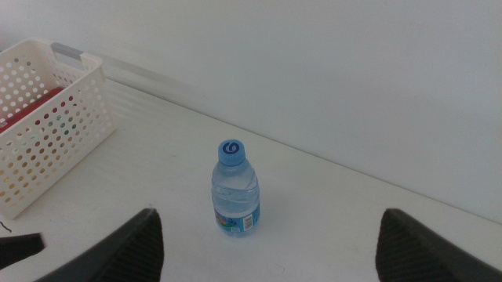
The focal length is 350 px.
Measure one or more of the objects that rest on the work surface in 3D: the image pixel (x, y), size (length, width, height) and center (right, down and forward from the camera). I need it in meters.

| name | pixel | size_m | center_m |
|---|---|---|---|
| blue plastic water bottle | [235, 189] | [0.059, 0.036, 0.168] | [-0.020, 0.074, 0.460] |

